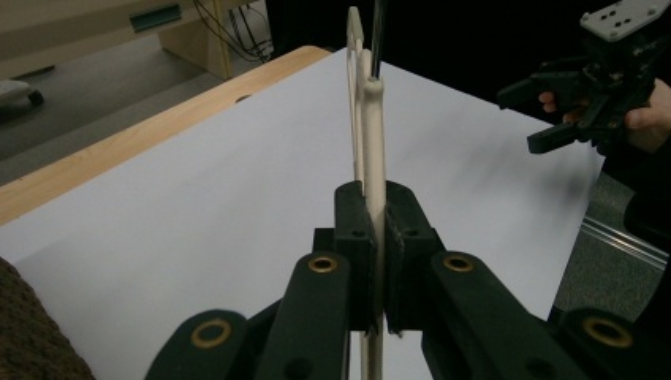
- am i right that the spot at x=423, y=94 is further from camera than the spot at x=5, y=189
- Yes
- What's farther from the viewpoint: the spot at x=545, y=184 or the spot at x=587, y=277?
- The spot at x=587, y=277
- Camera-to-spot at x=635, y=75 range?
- 31.8 cm
